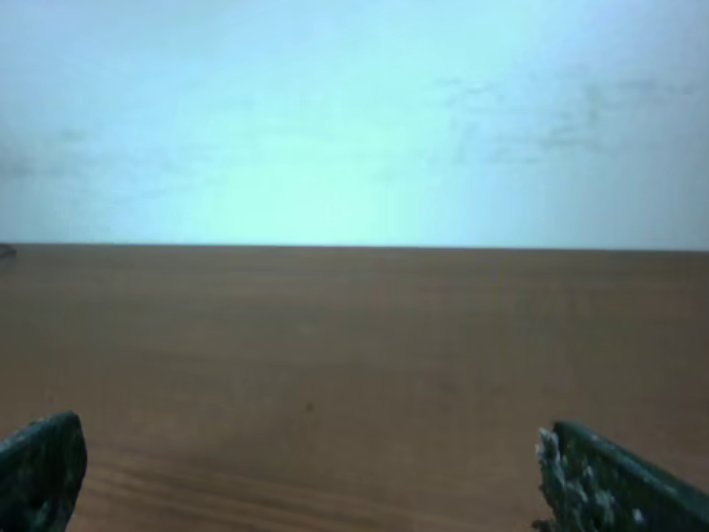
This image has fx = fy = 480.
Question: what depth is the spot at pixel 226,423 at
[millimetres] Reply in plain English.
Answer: 379mm or so.

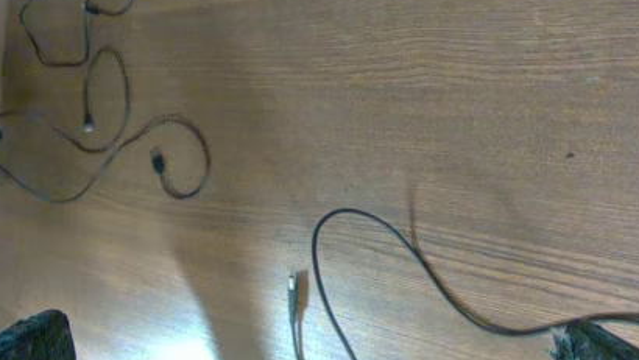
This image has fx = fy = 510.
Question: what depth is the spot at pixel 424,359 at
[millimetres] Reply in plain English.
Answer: 466mm or so.

